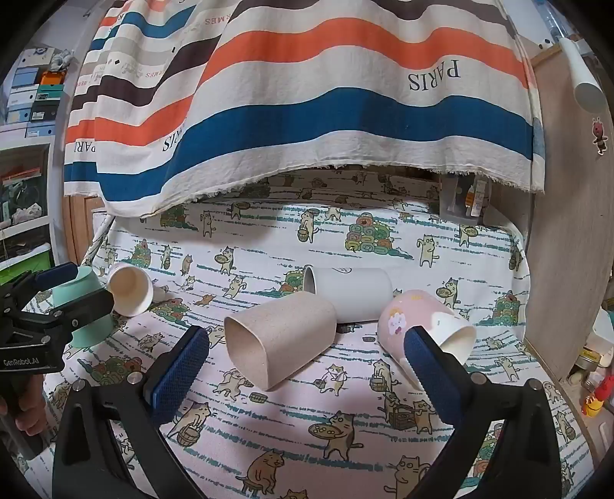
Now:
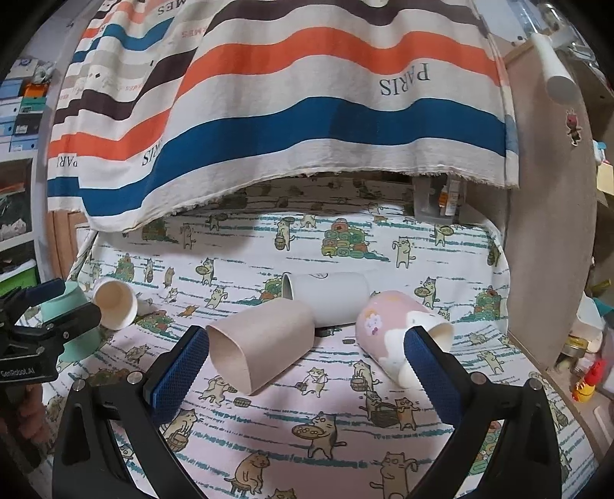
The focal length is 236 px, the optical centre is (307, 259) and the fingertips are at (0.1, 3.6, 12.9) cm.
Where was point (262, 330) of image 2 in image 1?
[281, 323]
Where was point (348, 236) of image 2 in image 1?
[373, 231]
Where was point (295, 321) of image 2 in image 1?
[316, 316]
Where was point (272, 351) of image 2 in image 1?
[291, 345]
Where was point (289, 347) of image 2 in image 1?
[309, 343]
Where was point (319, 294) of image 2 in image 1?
[342, 290]
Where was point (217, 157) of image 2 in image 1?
[242, 144]
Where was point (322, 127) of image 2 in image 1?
[351, 118]
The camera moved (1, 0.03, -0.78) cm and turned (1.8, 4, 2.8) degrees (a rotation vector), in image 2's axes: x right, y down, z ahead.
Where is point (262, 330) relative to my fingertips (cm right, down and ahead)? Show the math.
In image 1: (281, 323)
Lens distortion: small
With the camera's turn undone = (281, 323) rotated by (-1.8, -4, -2.8) degrees = (267, 333)
Shift in x = 267 - 262 = 5 px, too small to triangulate
Estimated depth ≈ 20.8 cm
Right of the camera ≈ -4.2 cm
Down from the camera ≈ 6.5 cm
Offset = (right, down, depth) - fingertips = (-4.2, 6.5, 20.8) - (0.1, 3.6, 12.9) = (-4.3, 2.9, 7.9) cm
Between the fingers? no
